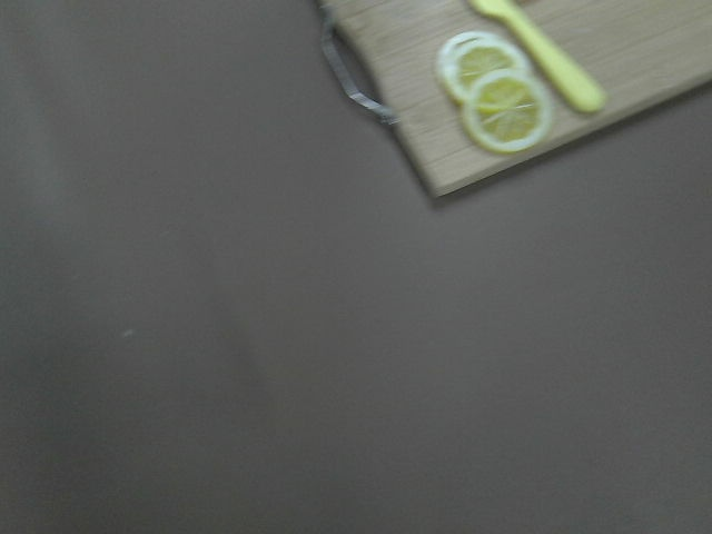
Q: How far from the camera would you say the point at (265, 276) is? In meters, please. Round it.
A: The point at (265, 276) sits 0.36m from the camera.
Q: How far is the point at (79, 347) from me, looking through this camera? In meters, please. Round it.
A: From where the picture was taken, the point at (79, 347) is about 0.35m away.
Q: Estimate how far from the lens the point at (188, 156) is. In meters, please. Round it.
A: Along the camera's viewing axis, the point at (188, 156) is 0.39m out.
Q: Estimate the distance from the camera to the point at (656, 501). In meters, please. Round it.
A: Looking through the camera, the point at (656, 501) is about 0.30m away.
